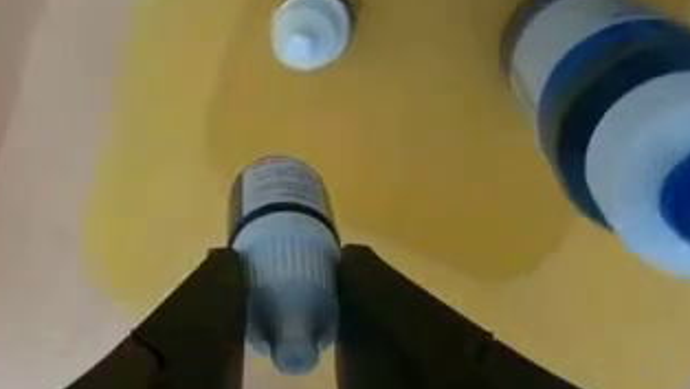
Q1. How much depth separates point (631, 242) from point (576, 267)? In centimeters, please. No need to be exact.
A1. 11 cm.

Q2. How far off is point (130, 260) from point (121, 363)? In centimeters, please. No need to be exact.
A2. 17 cm.

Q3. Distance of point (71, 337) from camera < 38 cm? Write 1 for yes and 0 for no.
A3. 1

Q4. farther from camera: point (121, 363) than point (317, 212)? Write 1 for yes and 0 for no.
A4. 0

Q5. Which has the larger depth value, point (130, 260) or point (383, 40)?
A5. Point (130, 260).

